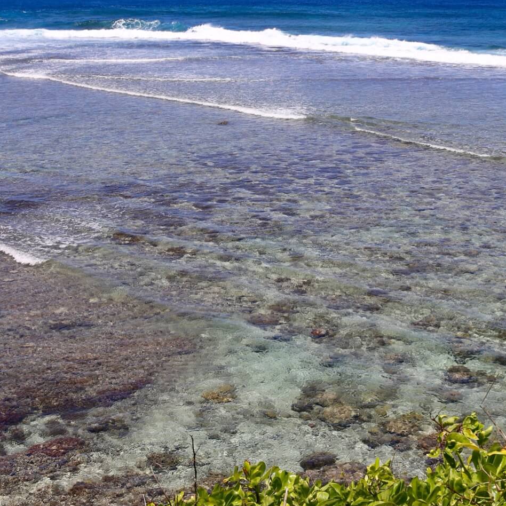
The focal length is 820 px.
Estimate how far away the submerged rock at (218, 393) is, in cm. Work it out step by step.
Endpoints: (202, 396), (236, 391)
True size ≈ 19.5 cm
Size in pixels = √((236 - 202)² + (396 - 391)²) = 34 px
Depth = focal length × true size / size in pixels = 820 × 19.5 / 34 = 470.3 cm
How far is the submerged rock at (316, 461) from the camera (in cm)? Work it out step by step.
Endpoints: (299, 462), (337, 458)
True size ≈ 18.6 cm
Size in pixels = √((337 - 299)² + (462 - 458)²) = 38 px
Depth = focal length × true size / size in pixels = 820 × 18.6 / 38 = 401.4 cm
